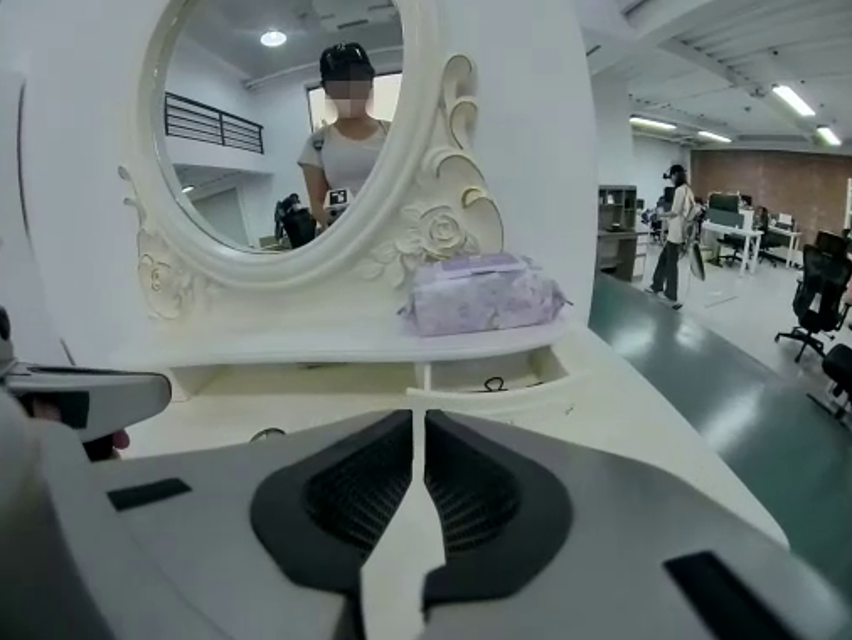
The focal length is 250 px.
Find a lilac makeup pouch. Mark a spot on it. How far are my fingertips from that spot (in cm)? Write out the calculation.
Where the fingertips would meet: pixel (406, 406), depth ~ 10.7 cm
Lilac makeup pouch: pixel (489, 290), depth ~ 24.9 cm
Forward = object depth - fingertip depth = 24.9 - 10.7 = 14.2 cm
Right of the fingertips ~ 7.4 cm
Down from the fingertips ~ -4.9 cm
Straight-line distance = sqrt(forward**2 + right**2 + down**2) = sqrt(14.2**2 + 7.4**2 + (-4.9)**2) = 16.7 cm
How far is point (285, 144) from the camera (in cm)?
367.3
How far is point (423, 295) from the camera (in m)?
0.25
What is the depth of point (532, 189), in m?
0.35
